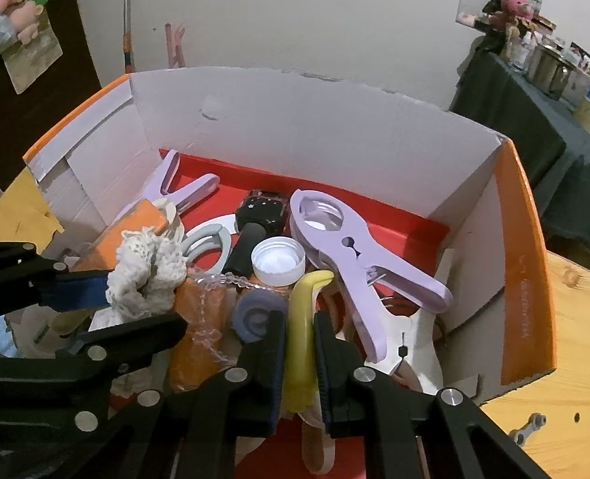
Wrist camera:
Find out if point x=434, y=161 is farther than 0.08 metres from the camera
1) Yes
2) No
Answer: 1
Report the depth value at point x=518, y=177.
1) 0.101 metres
2) 0.170 metres
Answer: 1
what is distance of point x=109, y=128 to the camera
1) 0.181 metres
2) 0.273 metres
Answer: 1
